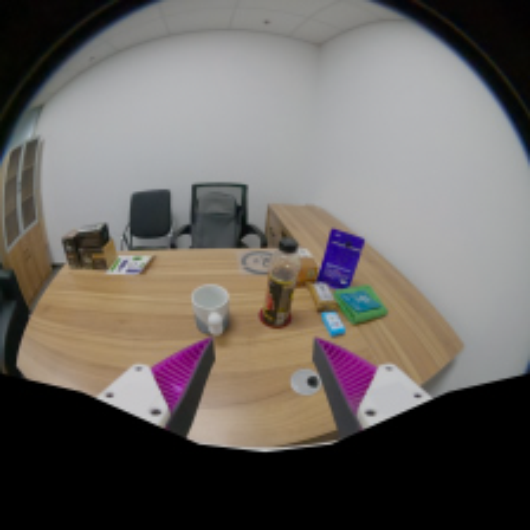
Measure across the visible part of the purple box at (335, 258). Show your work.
Actual size ≈ 11.5 cm
Endpoints: (324, 255), (356, 266)
Size in the image = √((356 - 324)² + (266 - 255)²) = 34 px
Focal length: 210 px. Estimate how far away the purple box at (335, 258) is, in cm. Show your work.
Depth = focal length × actual size / size in the image = 210 × 11.5 / 34 = 71.0 cm
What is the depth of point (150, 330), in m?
0.452
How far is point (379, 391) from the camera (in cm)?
6.9
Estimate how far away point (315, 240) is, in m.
1.053
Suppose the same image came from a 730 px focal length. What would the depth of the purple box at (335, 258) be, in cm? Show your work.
Depth = focal length × actual size / size in the image = 730 × 11.5 / 34 = 246.9 cm
